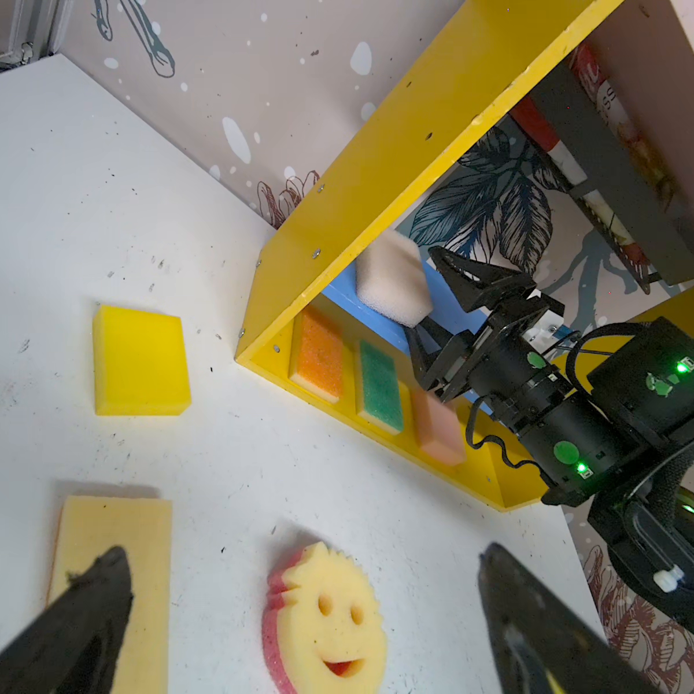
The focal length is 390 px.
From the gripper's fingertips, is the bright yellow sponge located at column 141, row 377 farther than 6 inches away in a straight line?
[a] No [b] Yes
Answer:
[b] Yes
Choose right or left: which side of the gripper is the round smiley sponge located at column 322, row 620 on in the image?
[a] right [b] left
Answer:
[a] right
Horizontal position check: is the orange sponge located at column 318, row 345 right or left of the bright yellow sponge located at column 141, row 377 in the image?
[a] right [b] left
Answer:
[a] right
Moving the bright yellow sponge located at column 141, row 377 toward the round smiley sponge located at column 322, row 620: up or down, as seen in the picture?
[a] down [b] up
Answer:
[a] down
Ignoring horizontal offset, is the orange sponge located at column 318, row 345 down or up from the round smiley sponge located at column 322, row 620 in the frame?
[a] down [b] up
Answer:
[b] up
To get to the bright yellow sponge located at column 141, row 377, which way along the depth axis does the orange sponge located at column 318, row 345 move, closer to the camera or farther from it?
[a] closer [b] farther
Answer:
[a] closer
